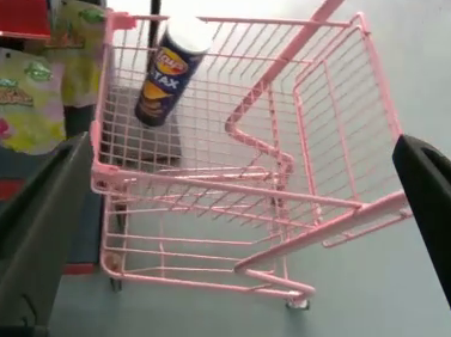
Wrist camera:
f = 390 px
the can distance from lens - 53.8 cm
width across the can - 6.1 cm
